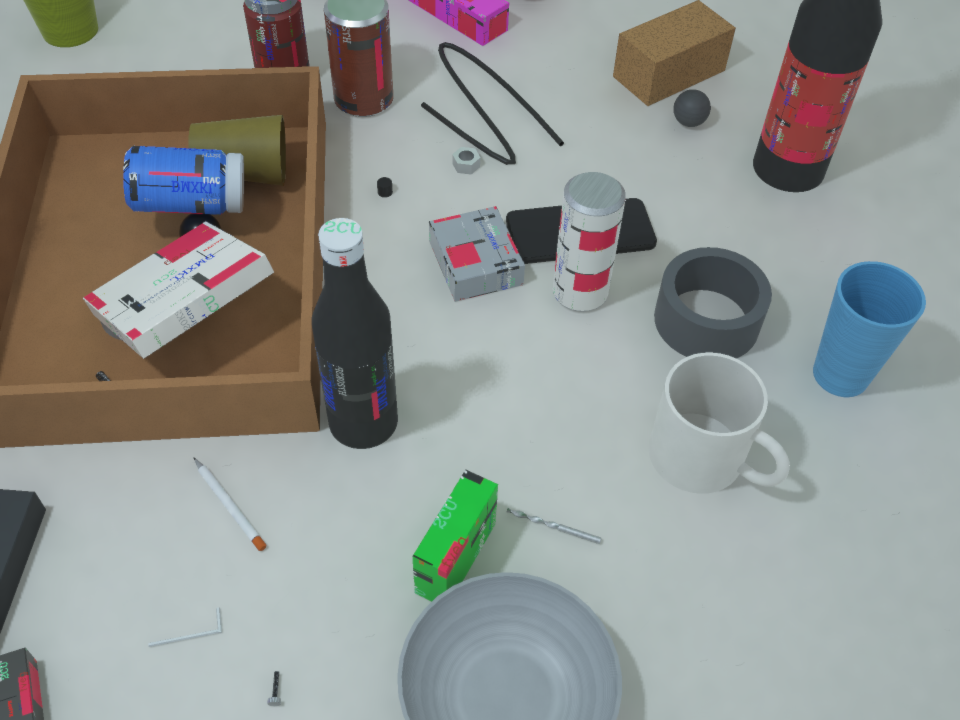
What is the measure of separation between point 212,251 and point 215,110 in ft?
0.812

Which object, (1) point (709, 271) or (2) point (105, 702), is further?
(1) point (709, 271)

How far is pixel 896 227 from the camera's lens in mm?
1063

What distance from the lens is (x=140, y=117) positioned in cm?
110.5

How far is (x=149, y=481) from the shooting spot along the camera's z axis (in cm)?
86.8

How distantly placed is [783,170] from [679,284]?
0.637 ft

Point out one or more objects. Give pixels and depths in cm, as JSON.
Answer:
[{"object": "jar", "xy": [183, 180], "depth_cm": 95.7}, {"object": "can", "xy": [587, 240], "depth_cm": 90.7}]

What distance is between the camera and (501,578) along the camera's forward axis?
30.63 inches

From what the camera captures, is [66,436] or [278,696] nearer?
[278,696]

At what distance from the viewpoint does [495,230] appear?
1.008m

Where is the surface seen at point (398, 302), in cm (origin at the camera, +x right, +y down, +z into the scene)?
(-7.7, -5.4, 99.0)

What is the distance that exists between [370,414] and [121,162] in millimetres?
448

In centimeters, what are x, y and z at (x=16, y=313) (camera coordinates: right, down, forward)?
(-42.8, -4.3, 96.9)

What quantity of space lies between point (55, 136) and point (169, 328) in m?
0.382

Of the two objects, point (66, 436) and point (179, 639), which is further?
point (66, 436)

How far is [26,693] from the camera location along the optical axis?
0.733 metres

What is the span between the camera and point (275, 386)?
2.771 feet

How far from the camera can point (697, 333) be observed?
92.8 cm
